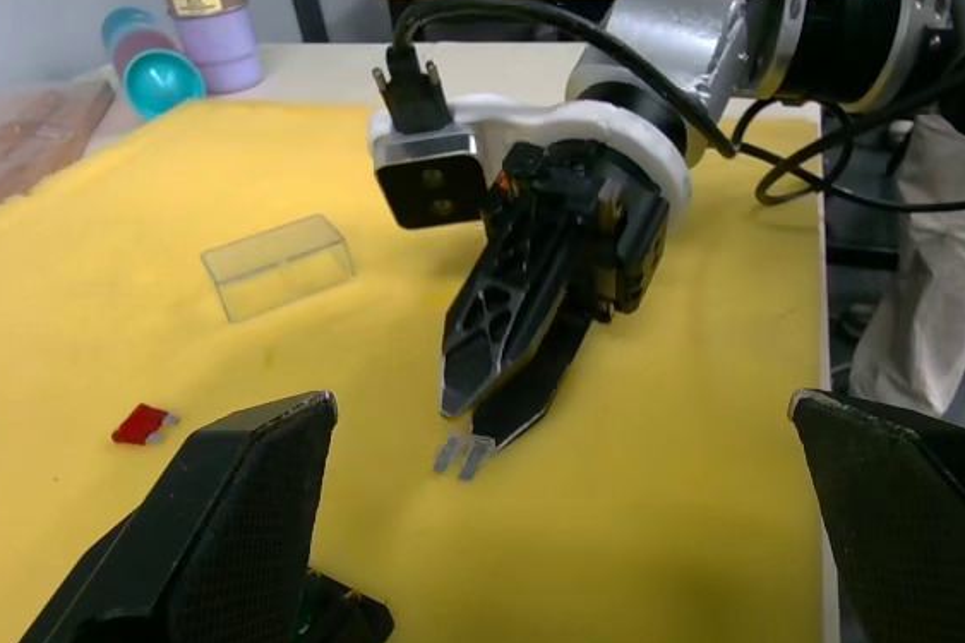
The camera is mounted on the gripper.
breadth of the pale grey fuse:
1.7 cm
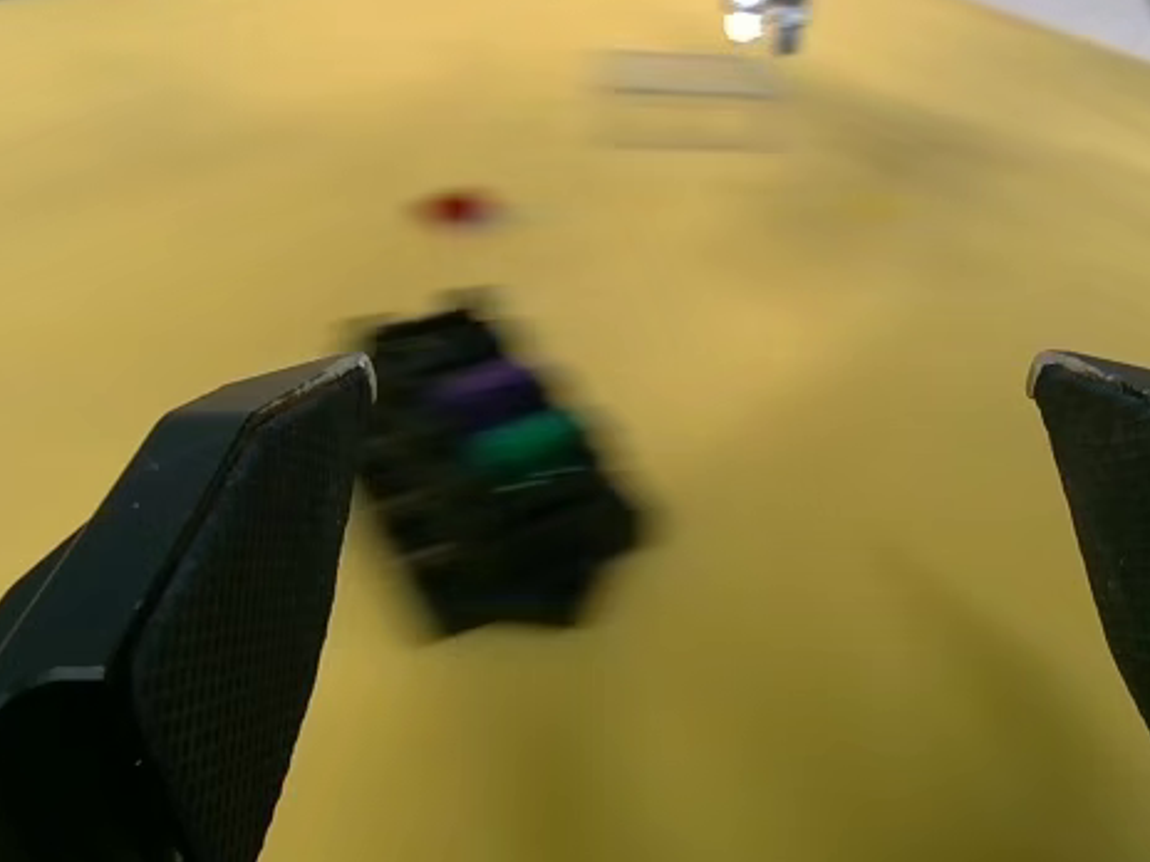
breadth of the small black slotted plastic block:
4.8 cm
